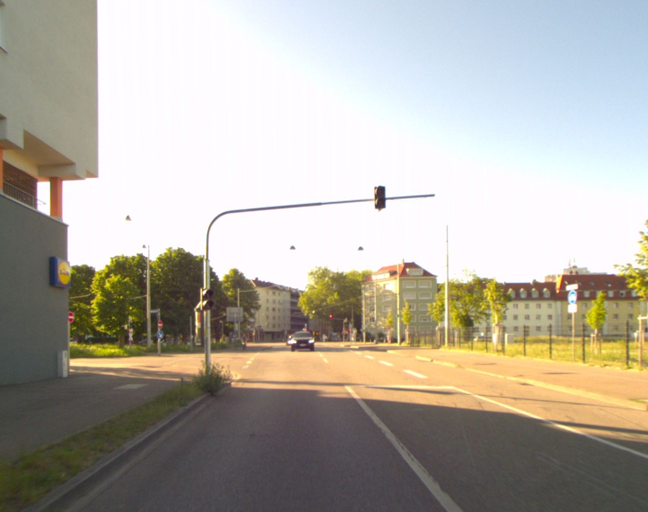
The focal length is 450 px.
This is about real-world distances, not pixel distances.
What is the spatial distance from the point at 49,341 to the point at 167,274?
135 feet

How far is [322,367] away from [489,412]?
38.4 ft

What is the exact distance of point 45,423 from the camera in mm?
7606

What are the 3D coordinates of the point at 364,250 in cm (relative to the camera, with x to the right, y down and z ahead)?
(317, -22, 3719)

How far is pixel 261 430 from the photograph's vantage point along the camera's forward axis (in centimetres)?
735

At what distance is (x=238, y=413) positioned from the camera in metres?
9.12

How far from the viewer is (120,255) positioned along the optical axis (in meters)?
57.5

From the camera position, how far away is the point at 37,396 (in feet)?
35.4

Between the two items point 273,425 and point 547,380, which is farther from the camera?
point 547,380

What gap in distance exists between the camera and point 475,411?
933 cm

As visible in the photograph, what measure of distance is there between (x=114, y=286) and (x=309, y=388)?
40.7 m

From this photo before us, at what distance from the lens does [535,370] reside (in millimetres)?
18527

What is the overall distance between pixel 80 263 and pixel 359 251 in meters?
56.3

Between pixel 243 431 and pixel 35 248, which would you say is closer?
pixel 243 431

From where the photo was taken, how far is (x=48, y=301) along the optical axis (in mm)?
14795

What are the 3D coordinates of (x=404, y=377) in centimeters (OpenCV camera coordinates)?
(290, 448, 1622)

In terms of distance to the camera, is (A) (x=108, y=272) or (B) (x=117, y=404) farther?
(A) (x=108, y=272)

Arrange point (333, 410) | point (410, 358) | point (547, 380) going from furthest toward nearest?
1. point (410, 358)
2. point (547, 380)
3. point (333, 410)

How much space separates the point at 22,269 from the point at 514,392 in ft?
50.3

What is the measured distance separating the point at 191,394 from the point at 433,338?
1325 inches

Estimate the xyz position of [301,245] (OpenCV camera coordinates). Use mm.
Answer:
(-1918, -649, 36556)

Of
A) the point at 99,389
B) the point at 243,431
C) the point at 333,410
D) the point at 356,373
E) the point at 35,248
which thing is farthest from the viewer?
the point at 356,373

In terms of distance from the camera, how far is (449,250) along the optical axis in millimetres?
38495
